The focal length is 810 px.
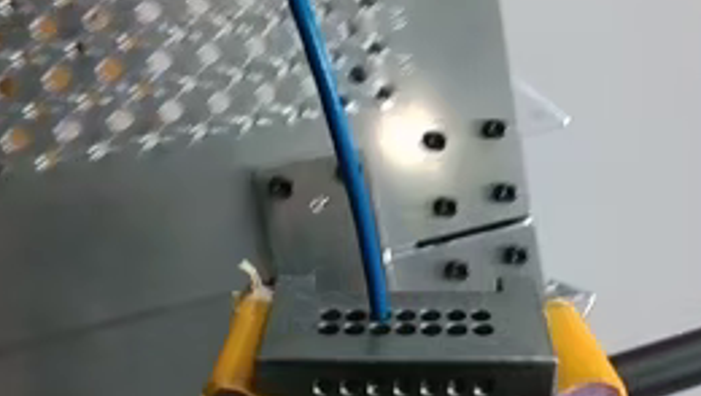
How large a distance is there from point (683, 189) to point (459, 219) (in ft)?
0.471

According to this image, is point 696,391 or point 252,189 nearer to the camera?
point 252,189

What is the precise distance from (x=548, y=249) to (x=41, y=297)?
24.5cm

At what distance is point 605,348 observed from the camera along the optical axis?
1.405 ft

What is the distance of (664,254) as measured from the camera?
0.434 meters

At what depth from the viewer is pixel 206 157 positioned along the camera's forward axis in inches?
13.49

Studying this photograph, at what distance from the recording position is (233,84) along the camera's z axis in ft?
1.125

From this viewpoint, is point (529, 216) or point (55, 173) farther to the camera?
point (529, 216)

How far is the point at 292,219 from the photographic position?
0.348 meters

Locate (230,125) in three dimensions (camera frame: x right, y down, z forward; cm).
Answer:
(-5.0, -3.1, 34.4)

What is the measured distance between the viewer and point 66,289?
334mm

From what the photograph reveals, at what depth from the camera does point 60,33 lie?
12.85 inches

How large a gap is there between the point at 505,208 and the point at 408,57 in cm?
8.3

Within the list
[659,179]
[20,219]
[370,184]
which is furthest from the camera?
[659,179]

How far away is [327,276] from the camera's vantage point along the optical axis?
0.353 m

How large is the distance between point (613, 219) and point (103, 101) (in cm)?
26.0

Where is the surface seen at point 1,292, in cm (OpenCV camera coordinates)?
(-13.7, 3.7, 32.8)

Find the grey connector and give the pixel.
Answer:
(413, 381)
